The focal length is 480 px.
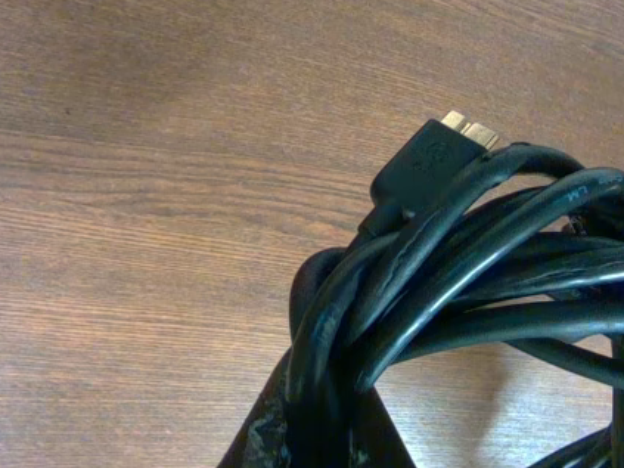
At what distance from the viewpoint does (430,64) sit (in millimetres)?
322

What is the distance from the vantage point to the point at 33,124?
261mm

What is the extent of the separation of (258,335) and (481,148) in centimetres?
23.0

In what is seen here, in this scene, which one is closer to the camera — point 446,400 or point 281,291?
point 281,291

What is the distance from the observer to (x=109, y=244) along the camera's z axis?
27.4 cm

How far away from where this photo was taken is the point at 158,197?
0.280 meters

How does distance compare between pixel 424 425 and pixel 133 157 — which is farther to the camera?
pixel 424 425

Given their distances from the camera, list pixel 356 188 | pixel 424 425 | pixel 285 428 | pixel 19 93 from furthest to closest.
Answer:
1. pixel 424 425
2. pixel 356 188
3. pixel 19 93
4. pixel 285 428

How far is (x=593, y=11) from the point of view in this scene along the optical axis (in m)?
0.356

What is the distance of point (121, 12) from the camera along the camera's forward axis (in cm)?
27.0

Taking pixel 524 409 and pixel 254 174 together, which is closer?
pixel 254 174

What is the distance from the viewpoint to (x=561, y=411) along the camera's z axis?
36.7 centimetres

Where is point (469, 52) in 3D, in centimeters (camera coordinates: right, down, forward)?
(11.0, -12.7, 33.0)

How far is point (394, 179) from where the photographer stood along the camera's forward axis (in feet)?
0.317

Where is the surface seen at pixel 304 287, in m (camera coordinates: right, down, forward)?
(-0.001, 0.011, 0.096)

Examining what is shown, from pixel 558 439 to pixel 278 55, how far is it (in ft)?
1.159

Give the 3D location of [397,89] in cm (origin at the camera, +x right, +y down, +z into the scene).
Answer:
(5.7, -9.6, 31.6)

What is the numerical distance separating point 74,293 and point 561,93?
1.174 ft

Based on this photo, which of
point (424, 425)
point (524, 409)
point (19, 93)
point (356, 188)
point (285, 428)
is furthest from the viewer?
point (524, 409)

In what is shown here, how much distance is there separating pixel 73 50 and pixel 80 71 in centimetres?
1.1

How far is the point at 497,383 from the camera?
34.9 cm

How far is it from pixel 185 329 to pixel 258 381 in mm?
57

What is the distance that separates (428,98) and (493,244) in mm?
262
